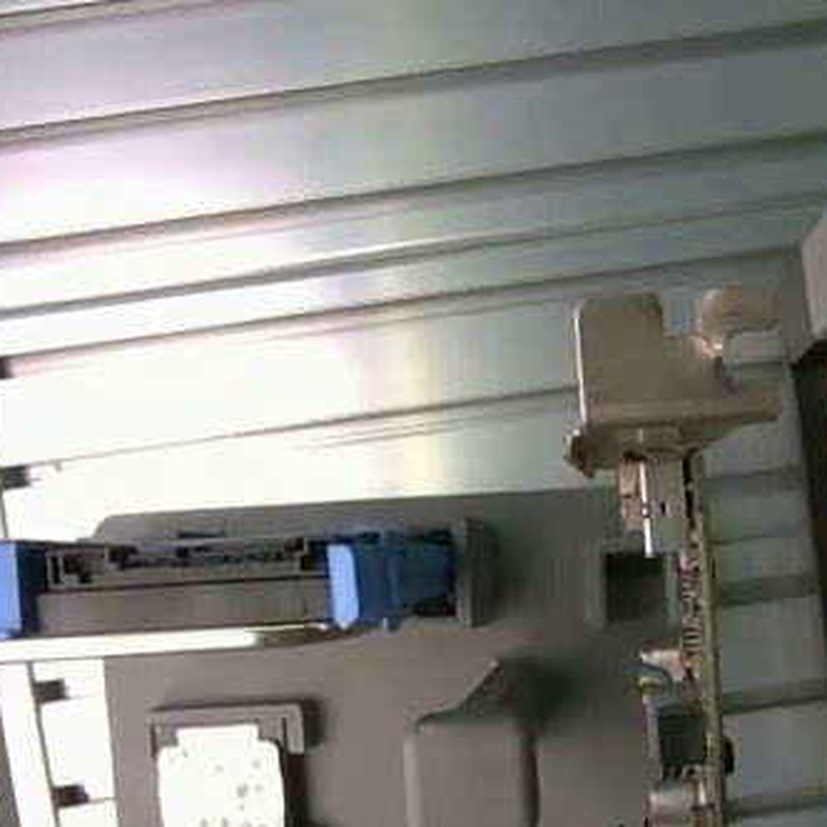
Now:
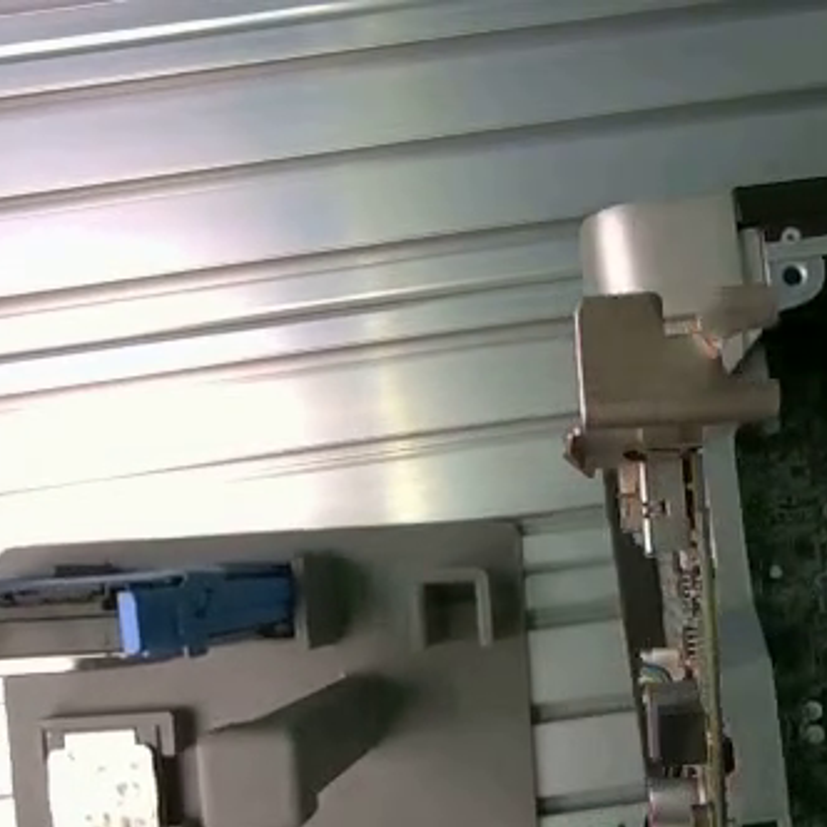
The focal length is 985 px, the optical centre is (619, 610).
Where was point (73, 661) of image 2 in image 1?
[254, 634]
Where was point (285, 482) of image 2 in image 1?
[425, 440]
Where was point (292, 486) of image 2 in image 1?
[434, 446]
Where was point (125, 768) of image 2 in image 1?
[247, 767]
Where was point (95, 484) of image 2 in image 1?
[208, 443]
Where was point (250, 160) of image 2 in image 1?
[388, 73]
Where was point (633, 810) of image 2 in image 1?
[818, 815]
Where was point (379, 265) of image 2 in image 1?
[536, 193]
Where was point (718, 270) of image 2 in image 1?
out of view
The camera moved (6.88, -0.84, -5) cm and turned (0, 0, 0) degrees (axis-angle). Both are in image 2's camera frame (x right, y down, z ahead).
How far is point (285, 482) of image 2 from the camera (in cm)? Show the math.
Same point in image 1: (425, 440)
Lens distortion: small
With the camera's turn undone = (425, 440) rotated by (0, 0, 0) degrees = (425, 440)
Disparity in x = 425 − 285 = 140 px
Pixels from centre = 425 − 619 = -194 px
Depth = (focal length × move right − pixels from centre × move ahead) / disparity = (985 × 6.88 − (-194) × (-5)) / 140 = (6776.8 − 970) / 140 = 5806.8 / 140 = 41.5 cm
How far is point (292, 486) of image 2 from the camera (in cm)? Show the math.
Same point in image 1: (434, 446)
Lens distortion: small
With the camera's turn undone = (434, 446) rotated by (0, 0, 0) degrees = (434, 446)
Disparity in x = 434 − 292 = 142 px
Pixels from centre = 434 − 619 = -185 px
Depth = (focal length × move right − pixels from centre × move ahead) / disparity = (985 × 6.88 − (-185) × (-5)) / 142 = (6776.8 − 925) / 142 = 5851.8 / 142 = 41.2 cm
